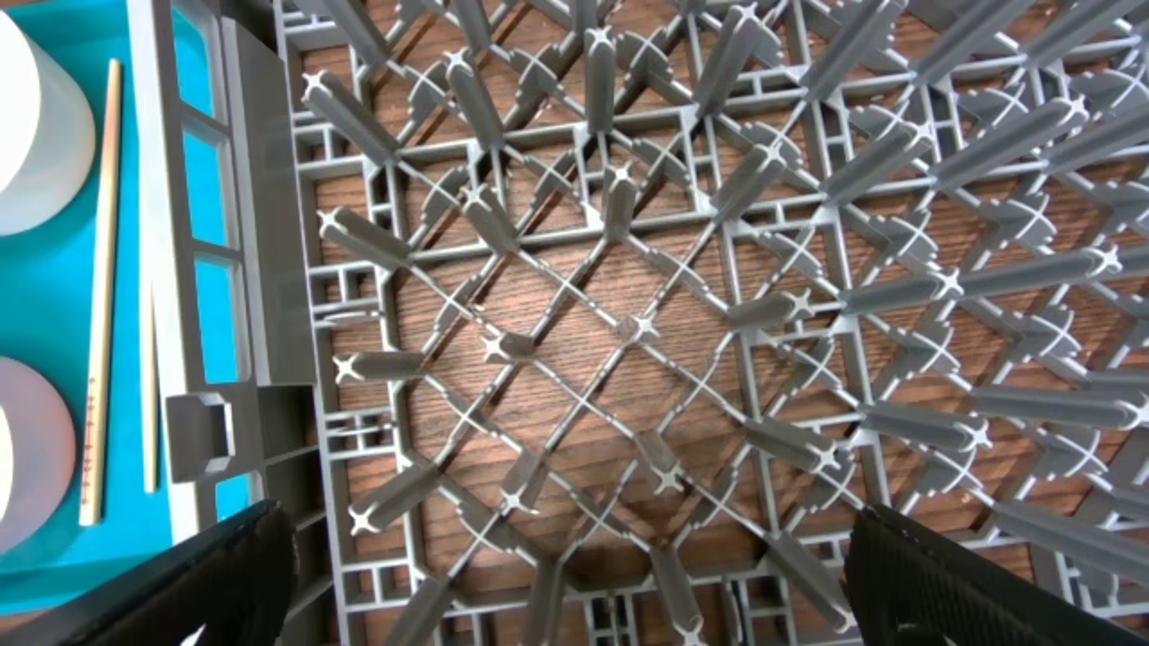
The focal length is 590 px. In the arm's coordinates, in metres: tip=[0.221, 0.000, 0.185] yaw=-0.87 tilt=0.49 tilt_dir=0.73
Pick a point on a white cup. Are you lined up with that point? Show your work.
White cup: pixel (45, 113)
Spot straight below the gripper: (576, 420)
Error right in the image ≈ -0.245 m
Error up in the image ≈ 0.137 m
Image right, in the arm's axes = (cos(yaw), sin(yaw)) = (cos(-0.87), sin(-0.87)) = (0.645, -0.764)
Image up, in the arm's axes = (-sin(yaw), cos(yaw)) = (0.764, 0.645)
Move = error right × image right + error up × image up = -0.245 × (0.645, -0.764) + 0.137 × (0.764, 0.645) = (-0.053, 0.276) m
New position = tip + move = (0.221, 0.000) + (-0.053, 0.276) = (0.168, 0.276) m
Distance to move = √((-0.053)² + 0.276²) = 0.281 m
Lined up (within 0.02 m)? 0.281 ≥ 0.02, so no
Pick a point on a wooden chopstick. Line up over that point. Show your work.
Wooden chopstick: pixel (110, 153)
Spot straight below the gripper: (576, 420)
Error right in the image ≈ -0.245 m
Error up in the image ≈ 0.132 m
Image right, in the arm's axes = (cos(yaw), sin(yaw)) = (cos(-0.87), sin(-0.87)) = (0.645, -0.764)
Image up, in the arm's axes = (-sin(yaw), cos(yaw)) = (0.764, 0.645)
Move = error right × image right + error up × image up = -0.245 × (0.645, -0.764) + 0.132 × (0.764, 0.645) = (-0.057, 0.272) m
New position = tip + move = (0.221, 0.000) + (-0.057, 0.272) = (0.164, 0.272) m
Distance to move = √((-0.057)² + 0.272²) = 0.278 m
Already lined up (within 0.02 m)? 0.278 ≥ 0.02, so no
